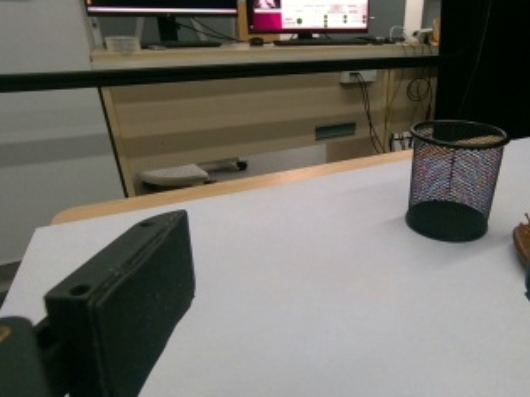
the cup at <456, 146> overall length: 12.4 centimeters
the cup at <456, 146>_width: 7.6 centimeters
